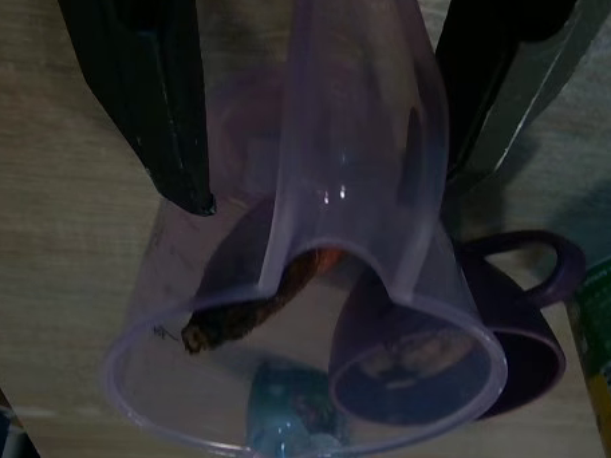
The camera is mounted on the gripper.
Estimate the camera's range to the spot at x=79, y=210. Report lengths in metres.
0.23 metres
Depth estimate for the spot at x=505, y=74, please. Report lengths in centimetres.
7 centimetres
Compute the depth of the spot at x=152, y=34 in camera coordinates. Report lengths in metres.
0.07 metres
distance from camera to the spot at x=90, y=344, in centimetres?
33 centimetres
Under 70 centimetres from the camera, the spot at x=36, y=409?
yes
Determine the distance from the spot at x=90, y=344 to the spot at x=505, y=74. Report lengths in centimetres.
32 centimetres
